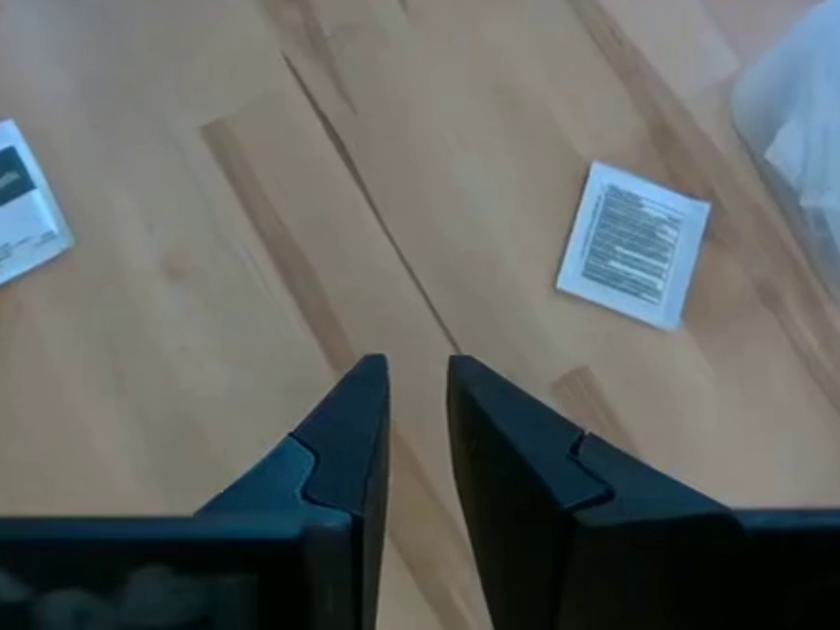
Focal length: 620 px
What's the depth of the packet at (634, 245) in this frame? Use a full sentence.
The distance from the camera to the packet at (634, 245) is 25 centimetres.

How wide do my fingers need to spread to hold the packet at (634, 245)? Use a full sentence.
The real-world width of the packet at (634, 245) is close to 5 centimetres.

